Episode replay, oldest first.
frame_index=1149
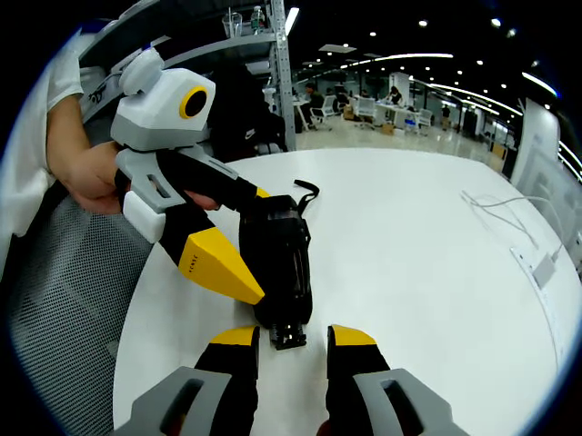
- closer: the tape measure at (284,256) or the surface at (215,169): The tape measure at (284,256).
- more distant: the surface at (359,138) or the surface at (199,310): The surface at (359,138).
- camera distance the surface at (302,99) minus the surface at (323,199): 3139mm.
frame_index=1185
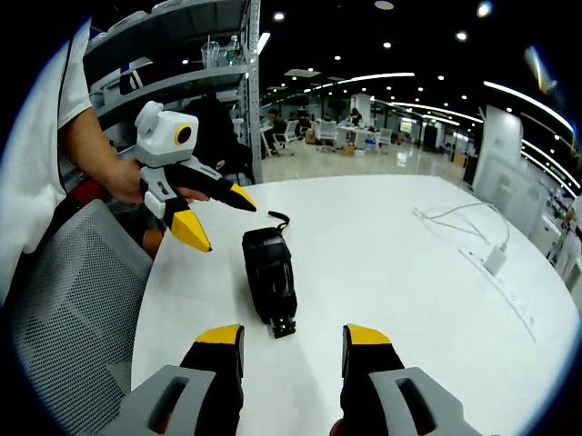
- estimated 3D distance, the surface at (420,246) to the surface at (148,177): 435mm.
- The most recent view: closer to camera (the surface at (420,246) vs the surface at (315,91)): The surface at (420,246).
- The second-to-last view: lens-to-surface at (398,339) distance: 126mm.
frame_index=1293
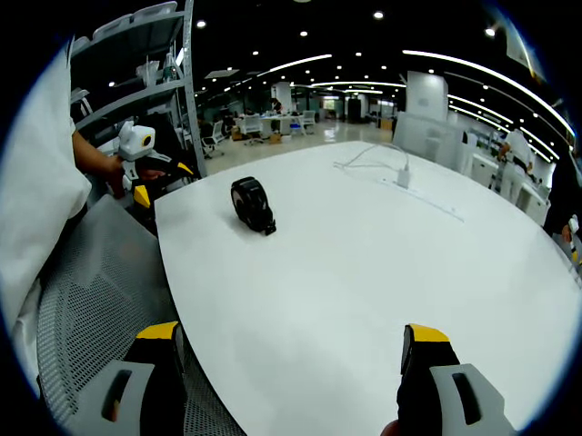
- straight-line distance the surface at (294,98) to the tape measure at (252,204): 6120mm.
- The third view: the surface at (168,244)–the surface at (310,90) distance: 6263mm.
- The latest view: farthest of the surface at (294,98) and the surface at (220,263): The surface at (294,98).
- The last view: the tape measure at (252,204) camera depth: 315mm.
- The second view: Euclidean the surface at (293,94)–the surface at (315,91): 688mm.
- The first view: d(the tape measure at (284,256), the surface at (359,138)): 3495mm.
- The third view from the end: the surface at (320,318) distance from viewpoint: 152mm.
